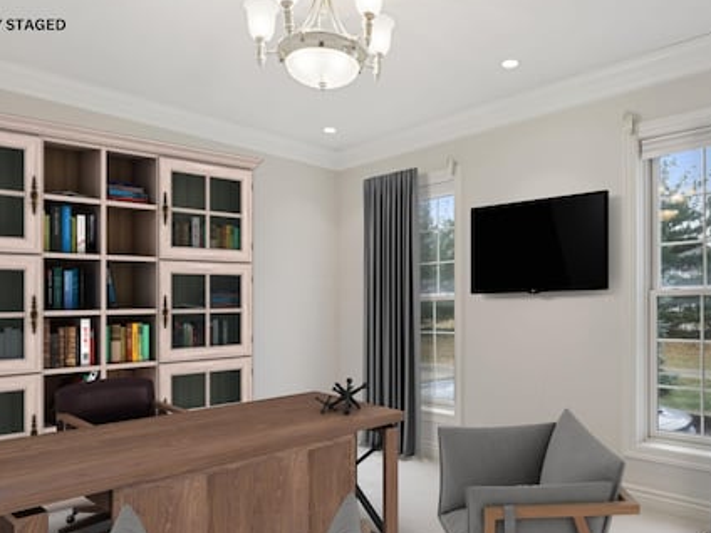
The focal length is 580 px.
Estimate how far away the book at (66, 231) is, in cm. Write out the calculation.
Endpoints: (66, 205), (67, 252)
Real size ~ 28.9 cm
Size in the image = sqrt((67 - 66)**2 + (252 - 205)**2) = 47 px
Depth = focal length * real size / size in the image = 580 * 28.9 / 47 = 356.6 cm
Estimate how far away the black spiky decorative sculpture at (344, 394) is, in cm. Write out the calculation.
Endpoints: (321, 402), (362, 402)
Real size ~ 20.8 cm
Size in the image = 362 - 321 = 41 px
Depth = focal length * real size / size in the image = 580 * 20.8 / 41 = 294.2 cm
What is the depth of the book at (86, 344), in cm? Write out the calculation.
Endpoints: (86, 318), (86, 365)
Real size ~ 29.5 cm
Size in the image = 365 - 318 = 47 px
Depth = focal length * real size / size in the image = 580 * 29.5 / 47 = 364.0 cm
